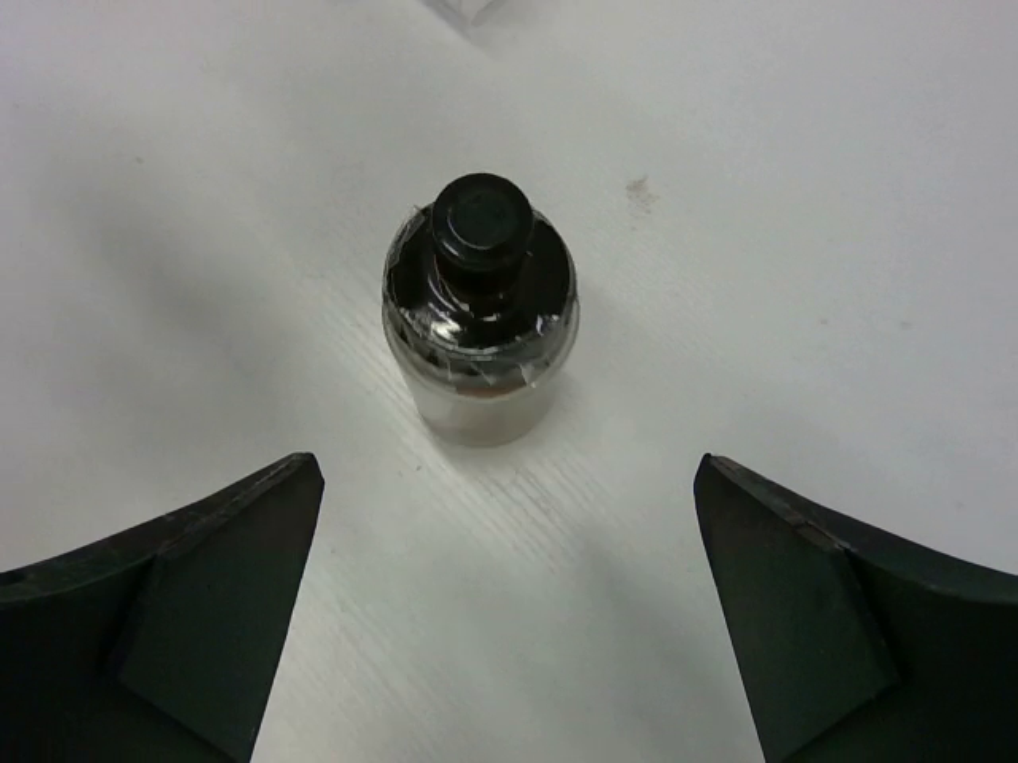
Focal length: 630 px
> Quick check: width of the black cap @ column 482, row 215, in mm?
24 millimeters
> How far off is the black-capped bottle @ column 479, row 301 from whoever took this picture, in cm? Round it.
17 centimeters
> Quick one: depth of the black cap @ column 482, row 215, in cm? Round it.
15 centimeters
